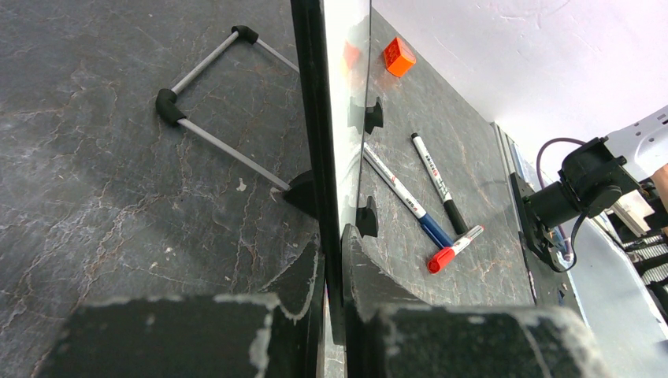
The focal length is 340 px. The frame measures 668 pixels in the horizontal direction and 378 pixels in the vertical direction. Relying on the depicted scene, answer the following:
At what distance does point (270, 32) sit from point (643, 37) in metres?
0.719

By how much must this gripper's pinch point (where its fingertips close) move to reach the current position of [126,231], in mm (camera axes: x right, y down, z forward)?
(-101, 2, 14)

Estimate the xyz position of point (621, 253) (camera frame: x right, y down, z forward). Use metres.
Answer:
(0.729, 0.162, 0.875)

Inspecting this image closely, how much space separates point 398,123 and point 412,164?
0.226ft

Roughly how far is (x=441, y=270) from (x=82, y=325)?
1.034 ft

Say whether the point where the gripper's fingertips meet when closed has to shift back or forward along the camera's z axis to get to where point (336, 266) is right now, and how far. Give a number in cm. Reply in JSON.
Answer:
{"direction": "back", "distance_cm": 4.9}

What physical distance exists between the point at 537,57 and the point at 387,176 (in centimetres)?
57.9

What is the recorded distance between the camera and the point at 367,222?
247mm

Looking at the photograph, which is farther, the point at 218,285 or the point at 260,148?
the point at 260,148

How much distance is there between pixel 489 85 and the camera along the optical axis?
757 mm

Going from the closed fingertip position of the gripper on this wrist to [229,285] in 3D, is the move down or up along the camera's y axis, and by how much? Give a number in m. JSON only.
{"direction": "down", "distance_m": 0.032}

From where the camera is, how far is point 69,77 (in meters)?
0.187

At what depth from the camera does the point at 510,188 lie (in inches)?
23.50

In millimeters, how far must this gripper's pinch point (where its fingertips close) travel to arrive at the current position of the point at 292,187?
98

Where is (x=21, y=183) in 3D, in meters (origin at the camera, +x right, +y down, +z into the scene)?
(-0.138, -0.003, 0.147)

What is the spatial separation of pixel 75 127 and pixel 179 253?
84 millimetres

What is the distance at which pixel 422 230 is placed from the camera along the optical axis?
1.099 ft

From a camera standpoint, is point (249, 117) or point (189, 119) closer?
point (189, 119)

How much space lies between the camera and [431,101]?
22.96 inches

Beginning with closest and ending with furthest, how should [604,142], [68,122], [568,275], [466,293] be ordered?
1. [68,122]
2. [466,293]
3. [604,142]
4. [568,275]

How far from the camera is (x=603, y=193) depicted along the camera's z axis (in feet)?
1.544

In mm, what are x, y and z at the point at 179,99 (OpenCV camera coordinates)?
(-108, -62, 229)

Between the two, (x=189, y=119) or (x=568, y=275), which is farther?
(x=568, y=275)

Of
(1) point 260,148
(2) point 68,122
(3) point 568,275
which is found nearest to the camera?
(2) point 68,122

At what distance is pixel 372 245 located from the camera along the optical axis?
0.904 feet

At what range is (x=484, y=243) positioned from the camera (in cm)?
40.7

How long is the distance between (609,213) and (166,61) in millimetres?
1610
